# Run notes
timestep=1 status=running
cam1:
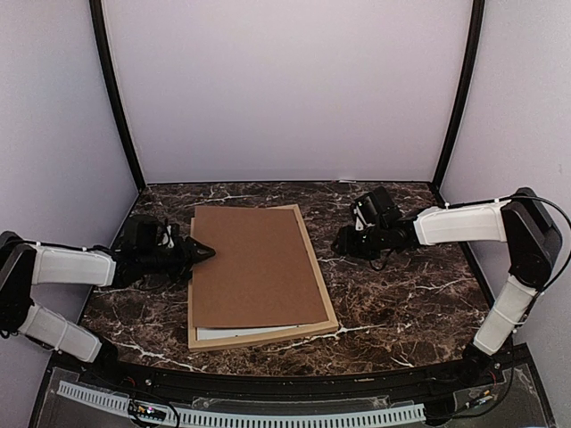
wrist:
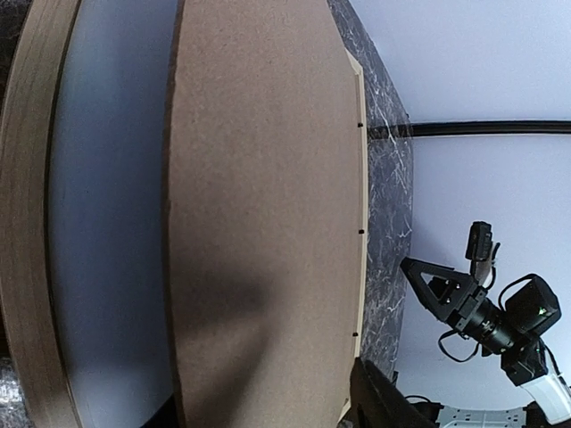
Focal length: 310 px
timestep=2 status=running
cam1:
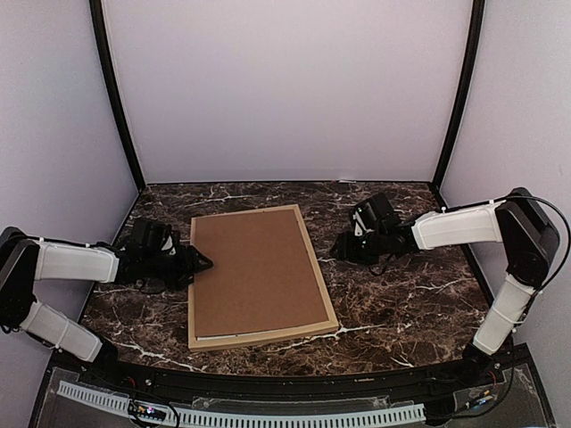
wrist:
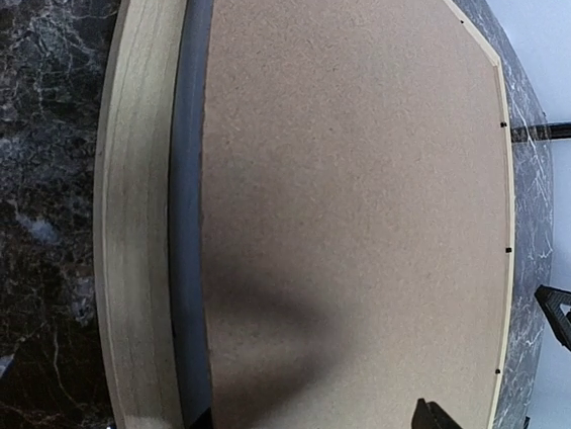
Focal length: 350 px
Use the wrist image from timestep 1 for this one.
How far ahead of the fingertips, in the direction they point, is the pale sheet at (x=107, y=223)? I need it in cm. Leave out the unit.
5.0
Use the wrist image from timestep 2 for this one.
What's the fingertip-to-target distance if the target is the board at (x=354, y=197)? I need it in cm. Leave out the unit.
8.9
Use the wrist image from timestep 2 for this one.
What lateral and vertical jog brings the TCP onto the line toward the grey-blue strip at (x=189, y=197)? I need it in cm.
left 4.0 and up 5.8
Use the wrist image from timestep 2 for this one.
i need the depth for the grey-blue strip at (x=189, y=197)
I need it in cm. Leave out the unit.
10.0
